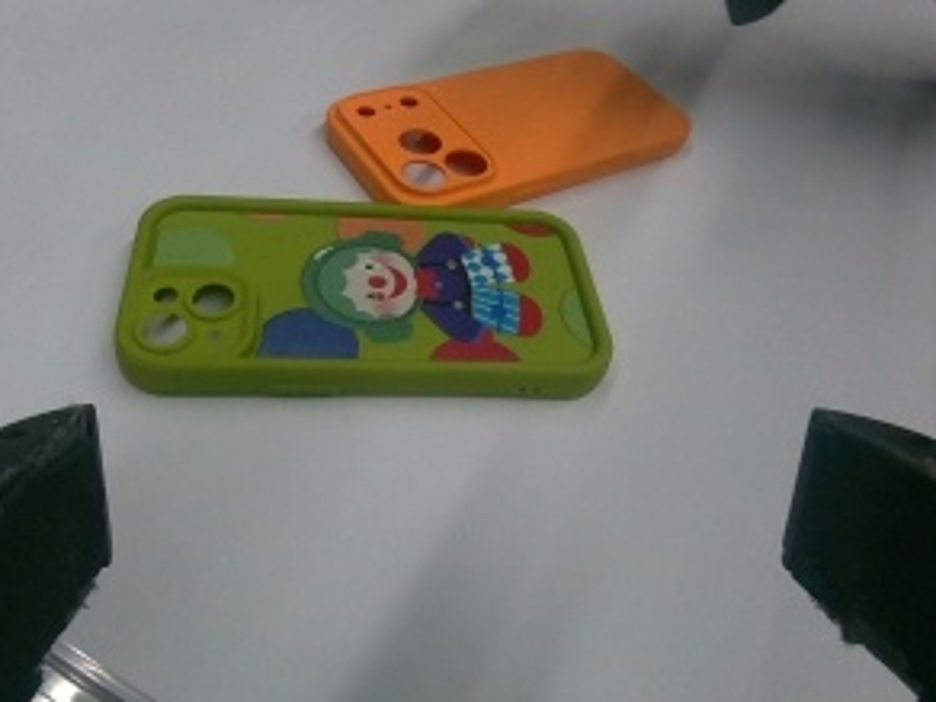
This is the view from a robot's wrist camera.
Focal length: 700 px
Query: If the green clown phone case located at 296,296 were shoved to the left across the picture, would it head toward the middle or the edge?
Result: the edge
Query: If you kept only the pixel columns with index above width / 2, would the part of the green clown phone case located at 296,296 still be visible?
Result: no
